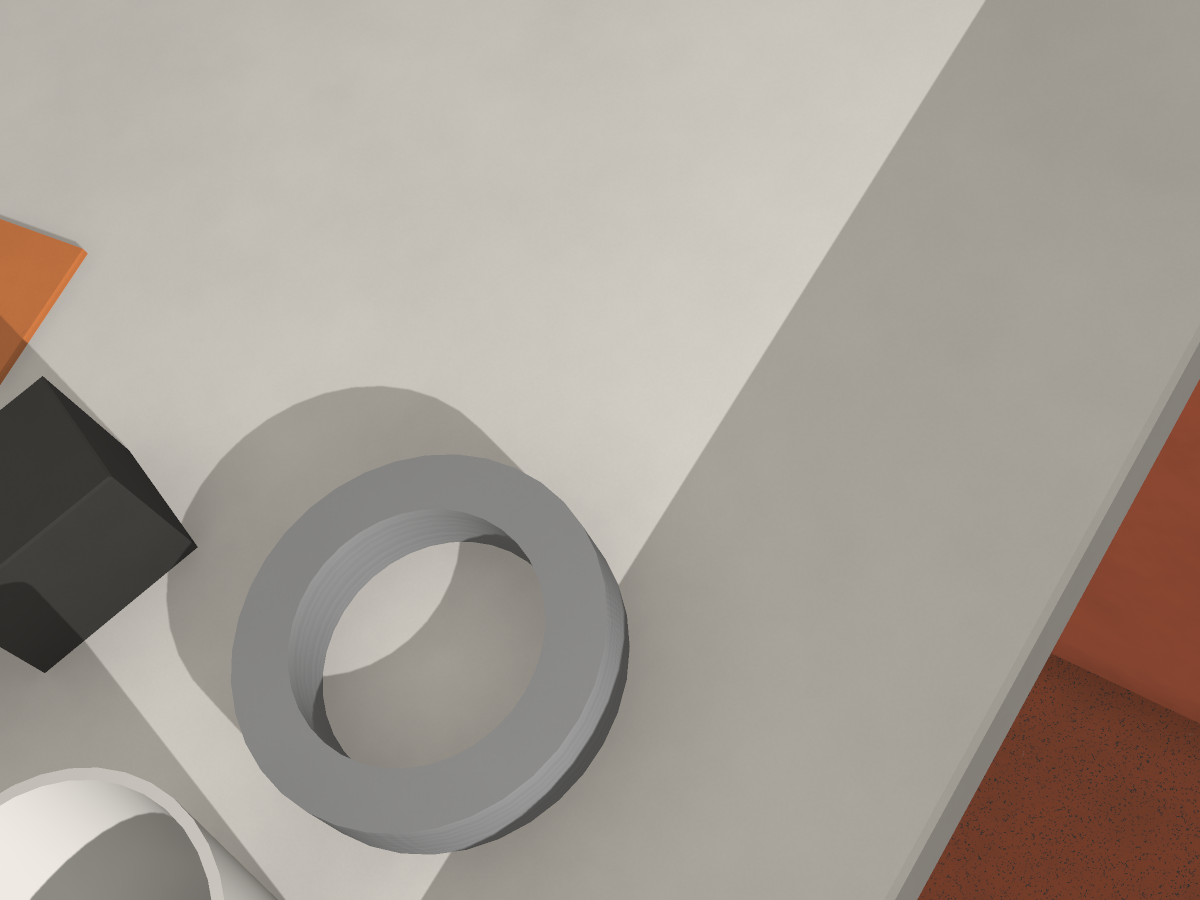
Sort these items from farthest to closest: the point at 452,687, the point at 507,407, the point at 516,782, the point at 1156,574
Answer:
1. the point at 1156,574
2. the point at 507,407
3. the point at 452,687
4. the point at 516,782

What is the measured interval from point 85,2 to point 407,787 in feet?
1.211

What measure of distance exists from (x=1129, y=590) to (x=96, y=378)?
0.756m

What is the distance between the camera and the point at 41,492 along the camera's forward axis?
482 mm

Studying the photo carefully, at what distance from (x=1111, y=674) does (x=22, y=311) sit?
933 mm

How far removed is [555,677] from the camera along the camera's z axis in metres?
0.445

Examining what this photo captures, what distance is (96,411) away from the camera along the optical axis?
0.559 meters

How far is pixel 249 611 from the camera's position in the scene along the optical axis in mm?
479

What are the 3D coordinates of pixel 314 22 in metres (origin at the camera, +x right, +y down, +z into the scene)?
(-0.105, -0.157, 0.612)

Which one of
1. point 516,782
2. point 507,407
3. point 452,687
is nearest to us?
point 516,782

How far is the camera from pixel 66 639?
1.681 feet

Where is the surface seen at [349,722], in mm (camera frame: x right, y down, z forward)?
(-72, 79, 482)

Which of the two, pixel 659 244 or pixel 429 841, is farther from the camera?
pixel 659 244

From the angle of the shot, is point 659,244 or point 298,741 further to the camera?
point 659,244

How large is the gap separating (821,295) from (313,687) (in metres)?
0.190

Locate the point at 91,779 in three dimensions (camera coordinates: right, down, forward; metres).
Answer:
(-0.120, 0.078, 0.393)

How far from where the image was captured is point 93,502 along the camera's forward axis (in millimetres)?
480

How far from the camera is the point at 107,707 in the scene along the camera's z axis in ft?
1.661

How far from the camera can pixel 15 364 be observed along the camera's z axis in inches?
22.74

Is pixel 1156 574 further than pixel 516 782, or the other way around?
pixel 1156 574

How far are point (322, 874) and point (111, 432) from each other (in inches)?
6.88

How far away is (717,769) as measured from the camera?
1.465 feet

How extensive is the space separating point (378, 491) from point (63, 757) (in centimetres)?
12.8
